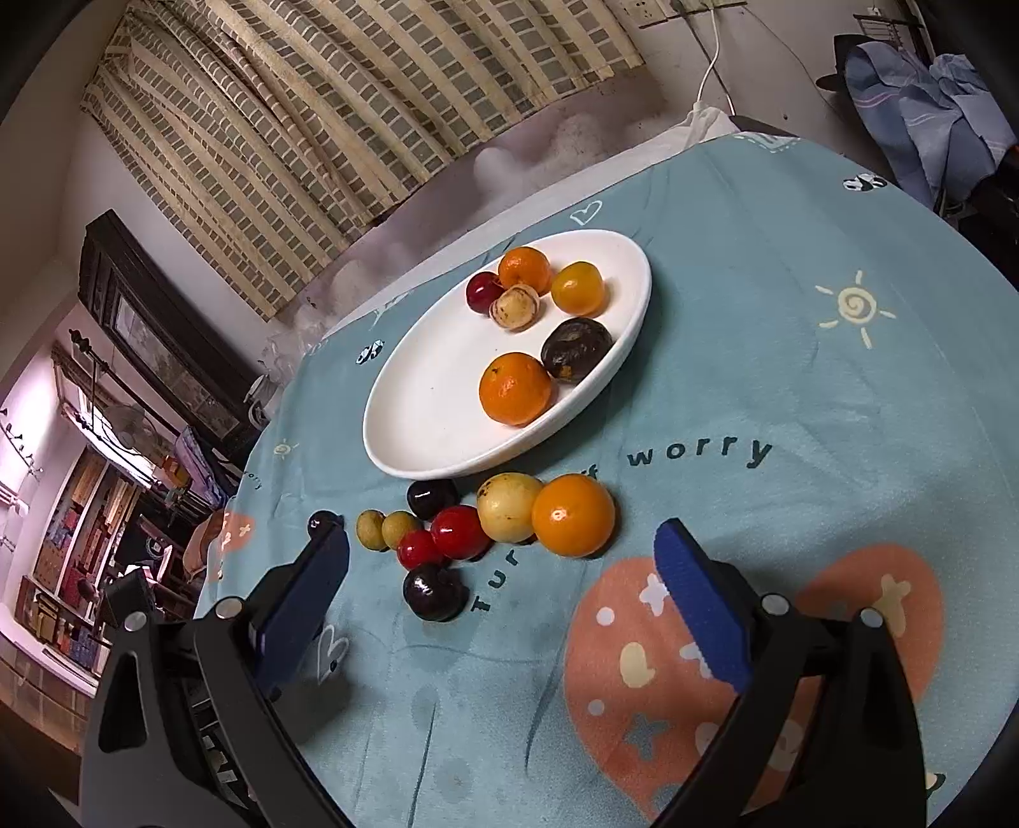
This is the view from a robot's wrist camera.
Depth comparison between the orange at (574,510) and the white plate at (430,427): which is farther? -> The white plate
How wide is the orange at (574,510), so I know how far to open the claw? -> 3.6 centimetres
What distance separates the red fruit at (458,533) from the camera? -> 20.3 centimetres
